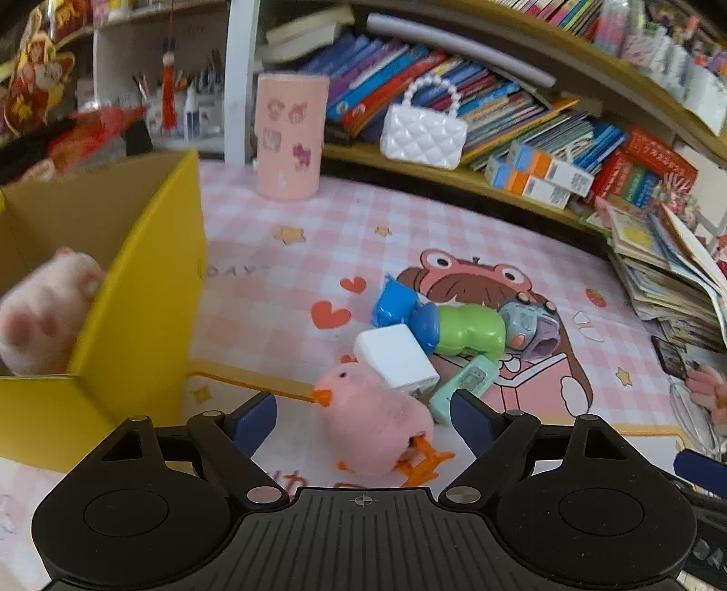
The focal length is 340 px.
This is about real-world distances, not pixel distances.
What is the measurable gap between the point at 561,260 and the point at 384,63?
0.404 m

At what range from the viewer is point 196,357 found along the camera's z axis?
0.226 m

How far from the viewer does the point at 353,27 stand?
0.397 m

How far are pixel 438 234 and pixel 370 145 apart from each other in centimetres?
21.4

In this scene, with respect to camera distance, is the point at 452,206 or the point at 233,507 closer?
the point at 233,507

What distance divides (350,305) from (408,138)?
0.979ft

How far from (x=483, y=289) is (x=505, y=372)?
0.108 meters

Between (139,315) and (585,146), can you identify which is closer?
(139,315)

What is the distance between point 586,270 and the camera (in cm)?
43.4

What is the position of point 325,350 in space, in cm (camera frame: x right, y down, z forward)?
(-3.0, 2.8, 25.4)

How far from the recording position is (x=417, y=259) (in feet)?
1.182

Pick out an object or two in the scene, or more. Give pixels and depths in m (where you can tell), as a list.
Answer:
- mint case (464, 381)
- yellow box (136, 309): 0.132 m
- pink plush chick (377, 423): 0.167 m
- grey toy (531, 325): 0.263 m
- white charger block (395, 358): 0.227 m
- pink plush paw (45, 314)

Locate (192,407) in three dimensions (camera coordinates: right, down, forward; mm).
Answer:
(-115, 62, 199)

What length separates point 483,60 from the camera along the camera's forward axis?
0.387 metres

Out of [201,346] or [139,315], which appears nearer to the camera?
[139,315]

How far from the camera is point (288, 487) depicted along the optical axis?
176 mm

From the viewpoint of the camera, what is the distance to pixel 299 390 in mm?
224

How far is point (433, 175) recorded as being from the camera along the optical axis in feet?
1.550
